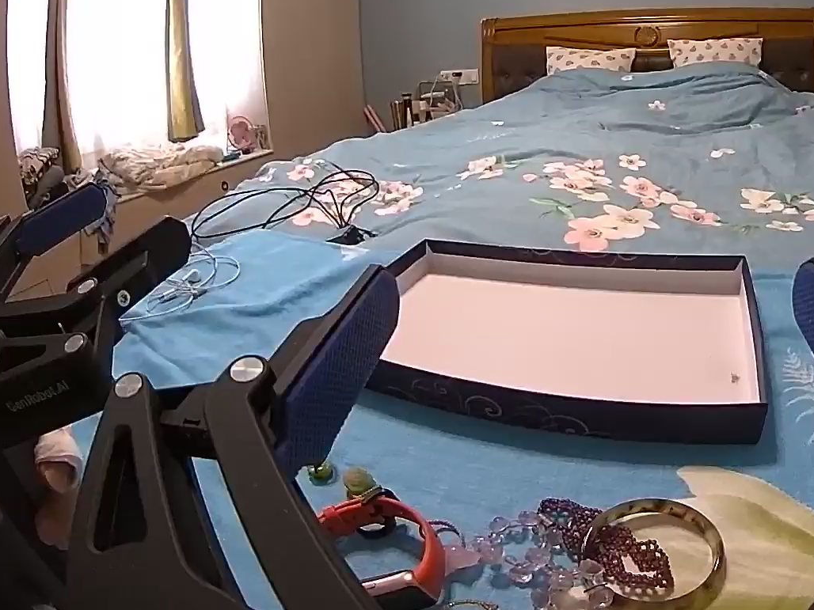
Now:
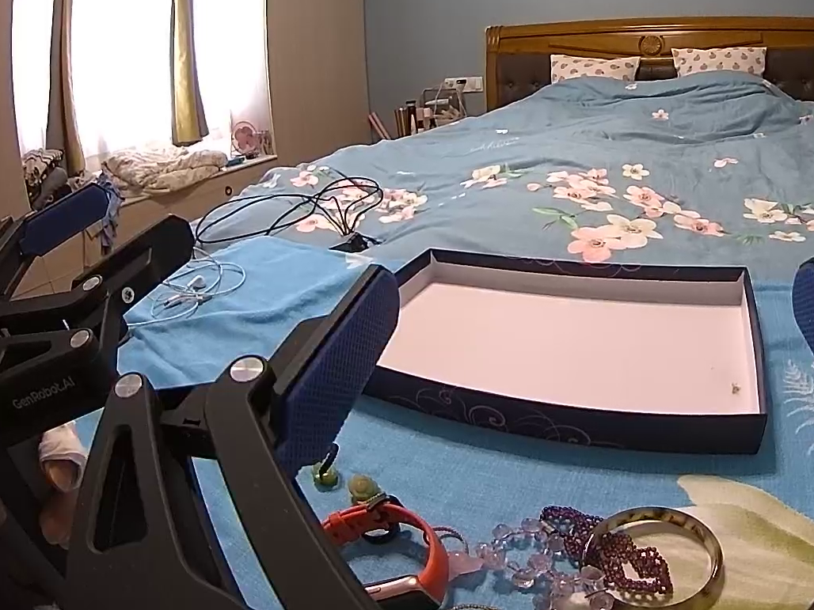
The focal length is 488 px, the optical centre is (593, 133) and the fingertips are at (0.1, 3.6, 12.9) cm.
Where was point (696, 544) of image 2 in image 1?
[696, 536]
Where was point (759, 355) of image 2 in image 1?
[758, 344]
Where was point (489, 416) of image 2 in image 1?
[485, 407]
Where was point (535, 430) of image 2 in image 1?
[532, 421]
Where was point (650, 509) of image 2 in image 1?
[649, 500]
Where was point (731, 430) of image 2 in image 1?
[731, 420]
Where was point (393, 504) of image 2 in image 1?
[388, 497]
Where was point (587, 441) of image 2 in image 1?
[584, 432]
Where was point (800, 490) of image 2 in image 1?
[801, 481]
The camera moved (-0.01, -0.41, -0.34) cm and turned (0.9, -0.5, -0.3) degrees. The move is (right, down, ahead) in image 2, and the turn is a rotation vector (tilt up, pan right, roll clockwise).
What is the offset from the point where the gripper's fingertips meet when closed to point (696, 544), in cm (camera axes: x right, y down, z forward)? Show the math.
Same point in image 1: (696, 536)
Lens distortion: too large to triangulate
Depth ≈ 16.0 cm
Right of the camera ≈ 4.7 cm
Down from the camera ≈ 18.8 cm
Offset = (right, down, depth) - fingertips = (4.7, 18.8, 16.0) - (0.1, 3.6, 12.9) = (4.6, 15.2, 3.1) cm
Is that point where the fingertips would close? no
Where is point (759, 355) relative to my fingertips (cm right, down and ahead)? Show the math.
Same point in image 1: (758, 344)
Lens distortion: too large to triangulate
Depth ≈ 27.1 cm
Right of the camera ≈ 10.5 cm
Down from the camera ≈ 13.9 cm
Offset = (right, down, depth) - fingertips = (10.5, 13.9, 27.1) - (0.1, 3.6, 12.9) = (10.4, 10.3, 14.2) cm
Is that point where the fingertips would close? no
